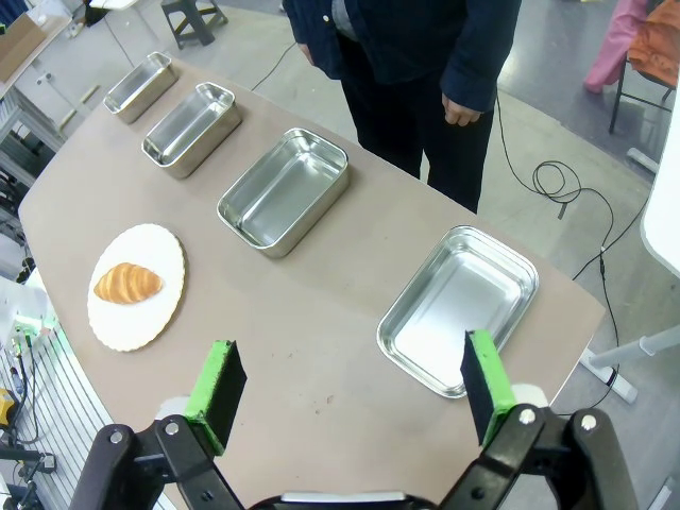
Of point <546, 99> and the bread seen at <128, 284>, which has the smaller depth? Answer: I'd say the bread seen at <128, 284>.
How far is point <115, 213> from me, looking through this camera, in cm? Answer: Roughly 65 cm.
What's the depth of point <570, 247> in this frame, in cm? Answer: Looks like 130 cm.
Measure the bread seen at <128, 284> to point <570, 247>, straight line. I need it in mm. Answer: My estimate is 1443 mm.
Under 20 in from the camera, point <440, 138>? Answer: no
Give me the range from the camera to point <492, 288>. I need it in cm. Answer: I'd estimate 45 cm.
